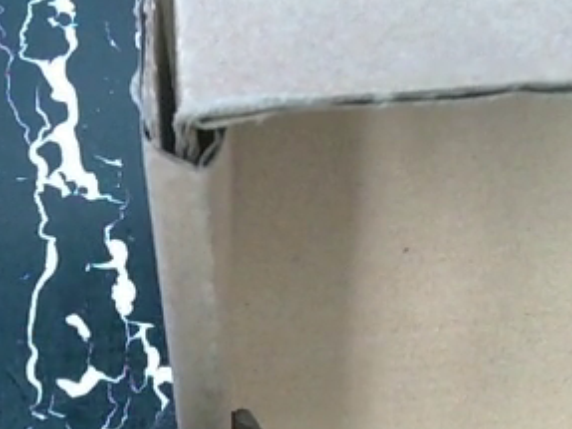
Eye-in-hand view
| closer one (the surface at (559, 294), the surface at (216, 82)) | The surface at (216, 82). |
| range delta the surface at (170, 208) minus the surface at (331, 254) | -7.7 centimetres. |
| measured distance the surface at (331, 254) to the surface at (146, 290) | 12.9 centimetres. |
